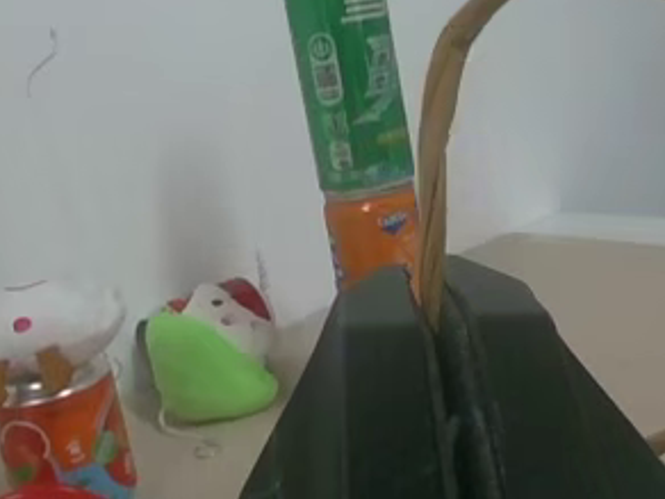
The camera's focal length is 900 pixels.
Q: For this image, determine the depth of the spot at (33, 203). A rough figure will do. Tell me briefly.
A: It's roughly 60 cm from the lens.
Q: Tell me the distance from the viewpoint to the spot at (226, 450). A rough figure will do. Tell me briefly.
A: Maybe 53 cm.
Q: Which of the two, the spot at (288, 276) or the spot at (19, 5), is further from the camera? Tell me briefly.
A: I'd go with the spot at (288, 276).
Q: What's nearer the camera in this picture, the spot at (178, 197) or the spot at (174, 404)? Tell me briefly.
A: The spot at (174, 404) is the nearer one.
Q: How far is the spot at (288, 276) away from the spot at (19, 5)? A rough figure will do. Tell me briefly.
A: It comes to 29 cm.
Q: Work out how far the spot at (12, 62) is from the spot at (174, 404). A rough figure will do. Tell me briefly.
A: Close to 25 cm.
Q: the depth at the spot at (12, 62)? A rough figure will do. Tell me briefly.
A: 59 cm or so.
